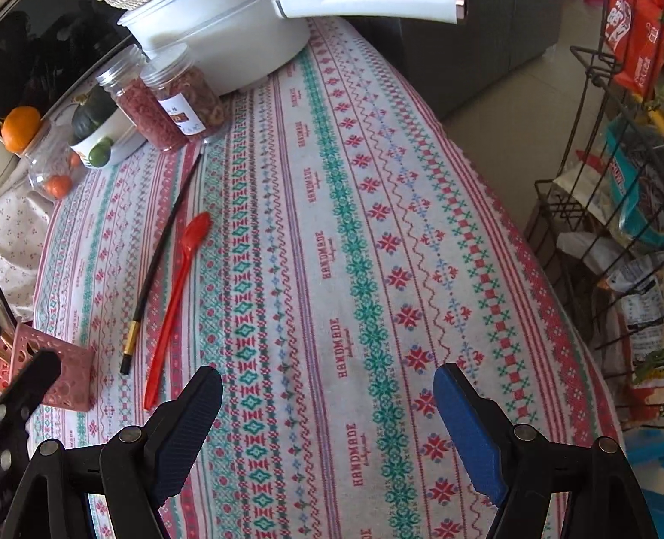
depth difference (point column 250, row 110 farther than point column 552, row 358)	18.5 cm.
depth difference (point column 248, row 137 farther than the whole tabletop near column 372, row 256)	9.5 cm.
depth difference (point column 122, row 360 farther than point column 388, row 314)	3.8 cm.
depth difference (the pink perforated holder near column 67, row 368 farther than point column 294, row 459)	3.9 cm.
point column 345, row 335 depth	20.9 cm.
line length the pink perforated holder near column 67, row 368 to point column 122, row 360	6.6 cm.
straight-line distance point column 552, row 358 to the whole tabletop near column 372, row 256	14.6 cm.
